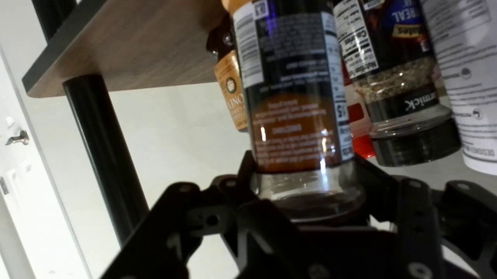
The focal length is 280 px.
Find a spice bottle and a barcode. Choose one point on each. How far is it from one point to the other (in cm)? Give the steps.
Spice bottle: at (287, 45), depth ≈ 11.9 cm
Barcode: at (245, 31), depth ≈ 12.7 cm
Gap across the image ≈ 1.9 cm
Depth gap = 12.7 − 11.9 = 0.8 cm
Straight-line distance = √(gap across the image² + depth gap²) = √(1.9² + 0.8²) = 2.1 cm
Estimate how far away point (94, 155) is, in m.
0.222
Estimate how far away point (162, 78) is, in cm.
30.0
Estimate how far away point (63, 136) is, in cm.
104.2
